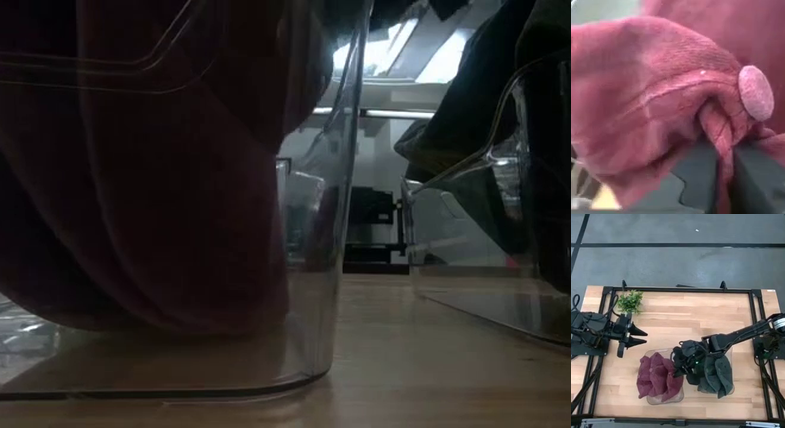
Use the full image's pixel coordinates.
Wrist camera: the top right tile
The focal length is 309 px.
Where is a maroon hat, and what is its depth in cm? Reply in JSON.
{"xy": [671, 112], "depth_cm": 10.6}
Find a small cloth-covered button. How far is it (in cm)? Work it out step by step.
Position in the image: (756, 92)
Endpoints: (750, 64), (761, 120)
Size in pixels = √((761 − 750)² + (120 − 64)²) = 57 px
Physical size ≈ 1.9 cm
Depth = focal length × physical size / size in pixels = 309 × 1.9 / 57 = 10.3 cm
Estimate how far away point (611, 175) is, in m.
0.121
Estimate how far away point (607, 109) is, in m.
0.116
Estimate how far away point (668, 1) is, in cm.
13.9
